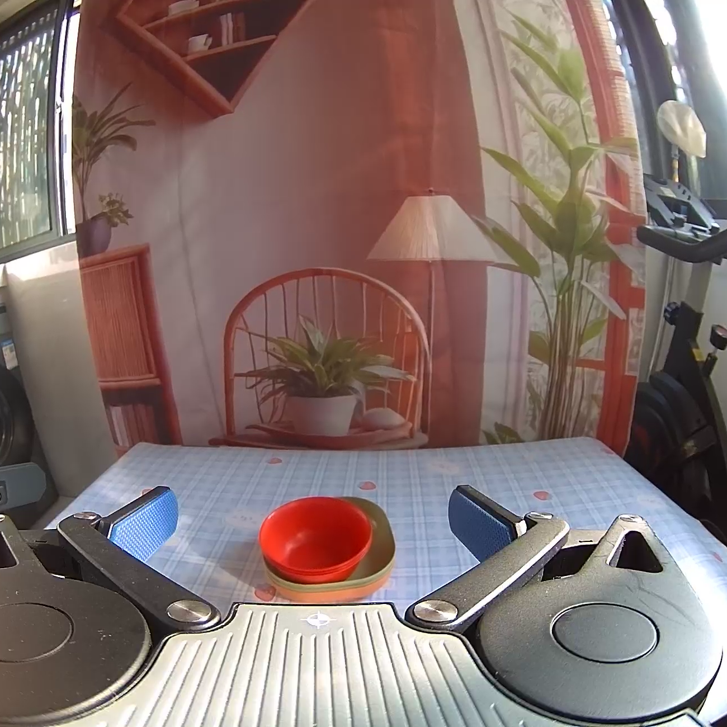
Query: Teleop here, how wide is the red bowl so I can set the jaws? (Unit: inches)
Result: 4.7 inches
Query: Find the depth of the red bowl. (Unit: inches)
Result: 18.6 inches
